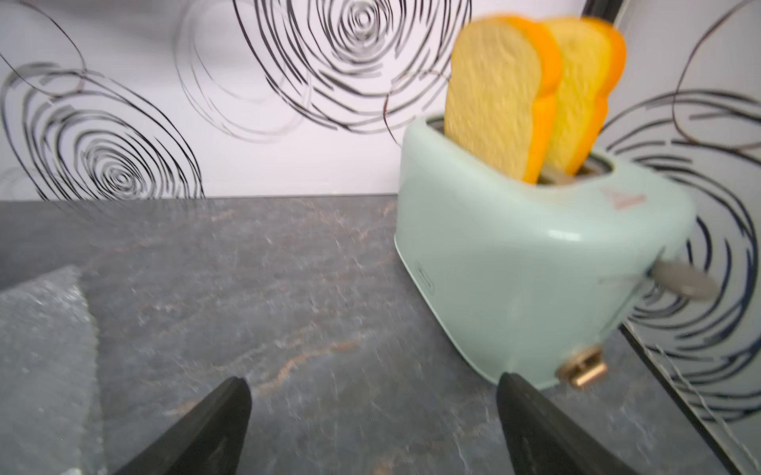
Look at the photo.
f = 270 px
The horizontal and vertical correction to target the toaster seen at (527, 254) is 8.8 centimetres right and 1.0 centimetres up.
